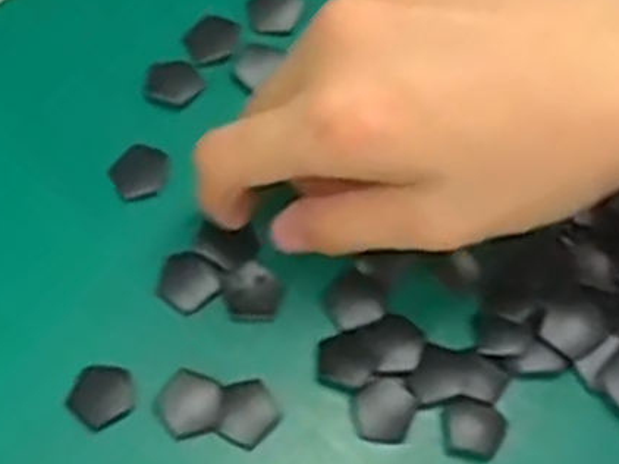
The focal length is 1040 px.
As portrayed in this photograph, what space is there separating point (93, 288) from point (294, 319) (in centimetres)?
6.2

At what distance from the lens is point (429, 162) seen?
0.838ft

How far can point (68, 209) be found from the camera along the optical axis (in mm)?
327

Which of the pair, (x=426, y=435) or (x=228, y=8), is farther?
(x=228, y=8)

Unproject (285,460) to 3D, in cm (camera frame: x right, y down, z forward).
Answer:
(-0.7, 6.6, 30.4)

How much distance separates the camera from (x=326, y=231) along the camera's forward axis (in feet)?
0.953

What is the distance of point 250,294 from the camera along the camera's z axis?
0.320 m

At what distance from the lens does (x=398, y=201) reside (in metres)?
0.270

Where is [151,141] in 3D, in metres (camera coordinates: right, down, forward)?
(-0.051, -0.029, 0.338)

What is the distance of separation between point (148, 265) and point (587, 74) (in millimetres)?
145

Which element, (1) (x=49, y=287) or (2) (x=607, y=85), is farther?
(1) (x=49, y=287)

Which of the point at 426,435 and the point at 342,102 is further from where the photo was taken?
the point at 426,435

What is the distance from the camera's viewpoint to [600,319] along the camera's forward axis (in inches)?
12.60

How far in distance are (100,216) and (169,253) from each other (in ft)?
0.083

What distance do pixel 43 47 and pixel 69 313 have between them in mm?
94

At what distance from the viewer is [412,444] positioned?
0.308 metres

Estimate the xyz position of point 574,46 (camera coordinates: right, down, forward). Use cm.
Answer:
(6.4, -4.5, 25.4)

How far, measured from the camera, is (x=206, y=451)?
0.302 m

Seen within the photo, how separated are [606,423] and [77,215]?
0.172 metres

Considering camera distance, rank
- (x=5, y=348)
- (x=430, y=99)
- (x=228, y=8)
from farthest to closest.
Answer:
(x=228, y=8)
(x=5, y=348)
(x=430, y=99)

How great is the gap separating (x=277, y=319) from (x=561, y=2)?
4.94 inches

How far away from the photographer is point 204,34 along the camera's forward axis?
357 millimetres

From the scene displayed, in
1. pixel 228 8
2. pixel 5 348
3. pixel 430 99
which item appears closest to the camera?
pixel 430 99
